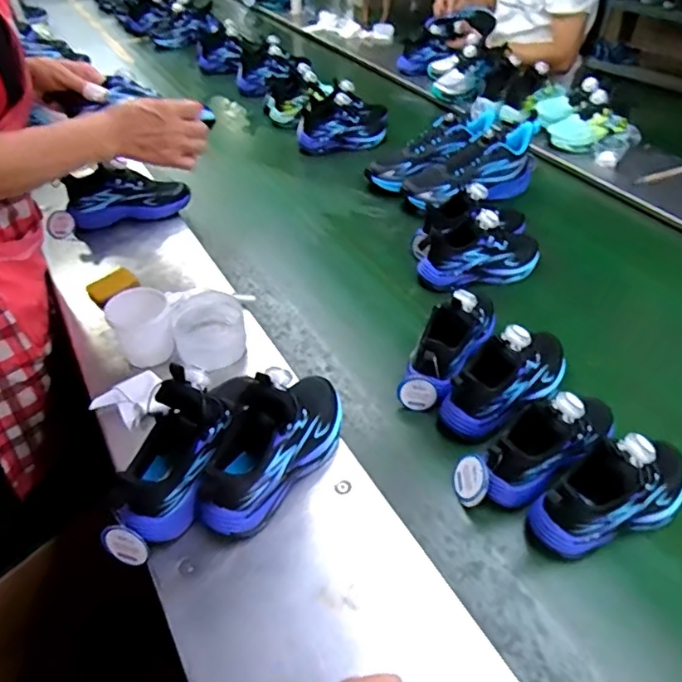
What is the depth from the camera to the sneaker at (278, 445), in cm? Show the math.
Edge pixels: (314, 375), (237, 538)
Physical size across the view ≈ 18.8 cm
Apparent size = √((314 - 237)² + (538 - 375)²) = 180 px
Focal length ≈ 550 px
Distance = focal length · physical size / apparent size = 550 · 18.8 / 180 = 57.4 cm
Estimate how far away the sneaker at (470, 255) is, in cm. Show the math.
Edge pixels: (416, 265), (539, 251)
Physical size across the view ≈ 20.1 cm
Apparent size = √((539 - 416)² + (265 - 251)²) = 124 px
Distance = focal length · physical size / apparent size = 550 · 20.1 / 124 = 89.2 cm
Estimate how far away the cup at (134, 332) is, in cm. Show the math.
Edge pixels: (140, 286), (140, 369)
Physical size across the view ≈ 11.0 cm
Apparent size = 369 - 286 = 83 px
Distance = focal length · physical size / apparent size = 550 · 11.0 / 83 = 72.9 cm
